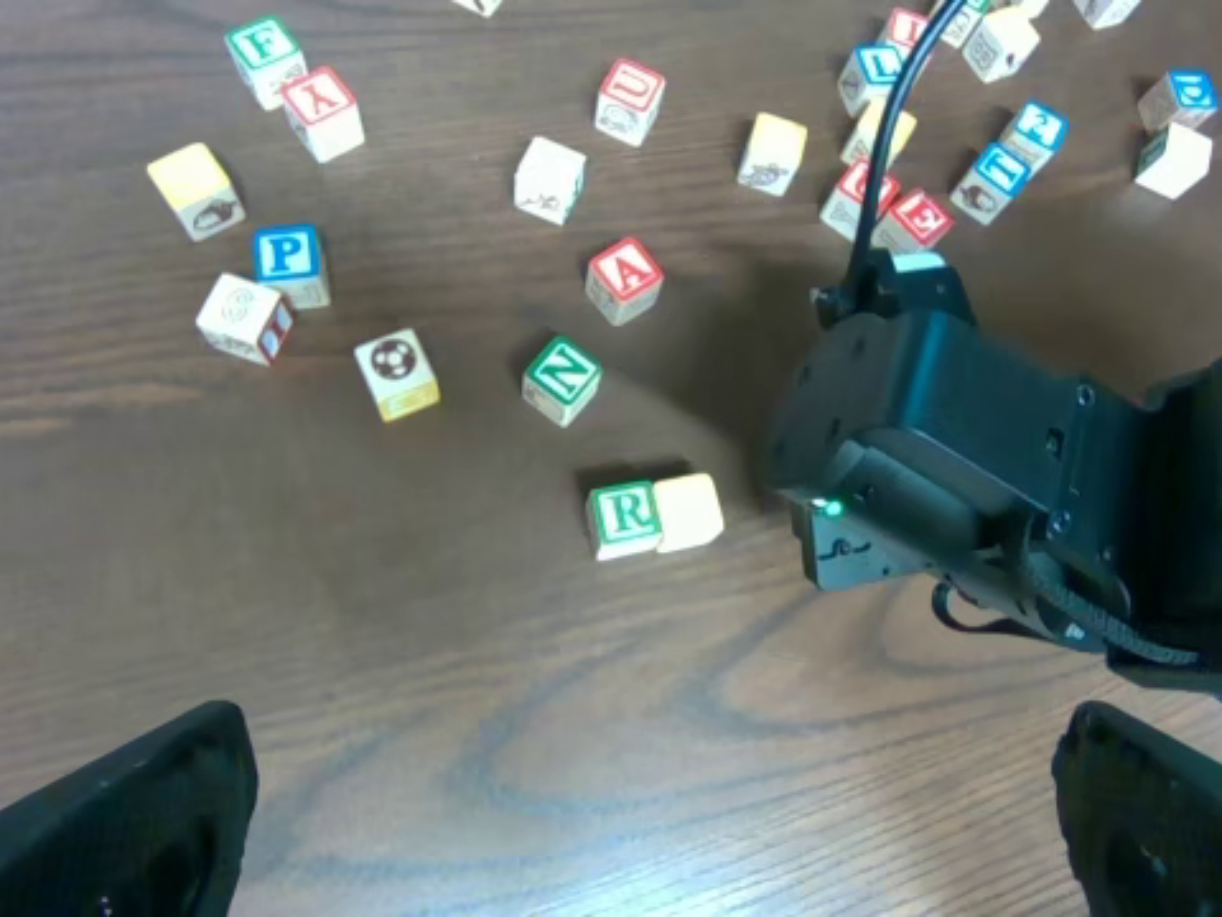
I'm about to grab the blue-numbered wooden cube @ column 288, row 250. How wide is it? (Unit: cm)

Somewhere near 3.2 centimeters.

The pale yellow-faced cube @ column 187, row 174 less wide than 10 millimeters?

No

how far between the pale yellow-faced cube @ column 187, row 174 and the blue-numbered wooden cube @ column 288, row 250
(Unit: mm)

Looks like 66 millimeters.

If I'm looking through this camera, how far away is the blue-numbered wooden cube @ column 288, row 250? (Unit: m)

Close to 0.404 meters.

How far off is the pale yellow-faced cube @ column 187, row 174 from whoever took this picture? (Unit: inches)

16.0 inches from the camera.

